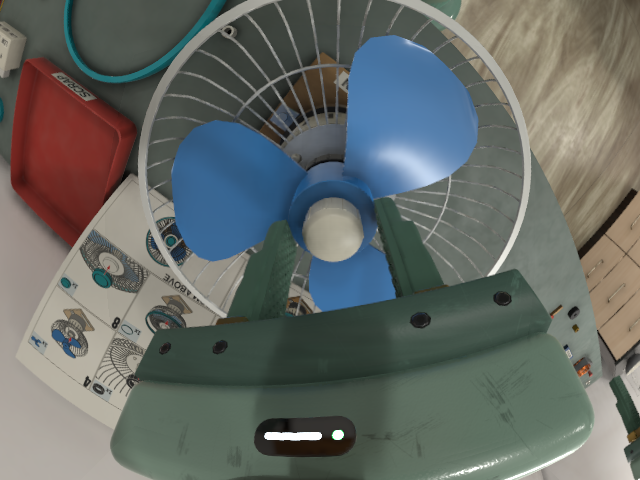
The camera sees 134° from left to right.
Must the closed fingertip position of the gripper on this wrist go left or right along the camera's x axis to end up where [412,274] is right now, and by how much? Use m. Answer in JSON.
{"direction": "right", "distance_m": 0.023}

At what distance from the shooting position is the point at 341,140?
18.6cm

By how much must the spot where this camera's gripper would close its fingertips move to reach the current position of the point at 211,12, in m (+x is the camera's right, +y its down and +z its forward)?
(-0.121, -0.230, 0.050)

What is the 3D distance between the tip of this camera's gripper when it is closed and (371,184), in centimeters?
3.8

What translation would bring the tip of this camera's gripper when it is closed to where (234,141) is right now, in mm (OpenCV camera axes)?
(-61, -53, 5)

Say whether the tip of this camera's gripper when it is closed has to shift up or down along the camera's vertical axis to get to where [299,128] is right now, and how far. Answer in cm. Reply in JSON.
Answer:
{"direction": "up", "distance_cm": 7.0}

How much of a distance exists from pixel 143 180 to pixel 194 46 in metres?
0.092

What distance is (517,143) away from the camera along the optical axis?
0.893 ft

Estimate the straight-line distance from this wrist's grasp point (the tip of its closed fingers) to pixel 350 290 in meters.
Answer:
0.079

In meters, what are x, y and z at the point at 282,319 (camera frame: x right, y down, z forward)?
(-0.010, 0.021, 0.069)

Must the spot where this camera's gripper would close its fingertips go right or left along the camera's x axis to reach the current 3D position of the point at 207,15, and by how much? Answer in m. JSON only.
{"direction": "left", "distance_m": 0.126}

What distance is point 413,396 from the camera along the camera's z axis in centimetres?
4.2

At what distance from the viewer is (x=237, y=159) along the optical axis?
0.162m

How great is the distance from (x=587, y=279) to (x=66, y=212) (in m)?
2.236

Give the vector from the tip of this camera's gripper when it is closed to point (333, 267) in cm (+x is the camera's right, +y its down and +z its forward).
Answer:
(0.3, 2.9, 5.1)

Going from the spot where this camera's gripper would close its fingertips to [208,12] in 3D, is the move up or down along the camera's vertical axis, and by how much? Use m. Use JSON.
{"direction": "up", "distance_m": 0.231}

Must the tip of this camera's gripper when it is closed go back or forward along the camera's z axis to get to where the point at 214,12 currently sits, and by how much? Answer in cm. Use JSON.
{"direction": "forward", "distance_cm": 5.3}

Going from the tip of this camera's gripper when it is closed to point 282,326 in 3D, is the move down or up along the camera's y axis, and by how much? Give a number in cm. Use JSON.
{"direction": "down", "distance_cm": 3.0}

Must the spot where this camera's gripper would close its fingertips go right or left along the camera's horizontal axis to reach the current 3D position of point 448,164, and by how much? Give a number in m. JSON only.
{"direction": "right", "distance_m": 0.075}

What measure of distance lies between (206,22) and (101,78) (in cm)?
16.4
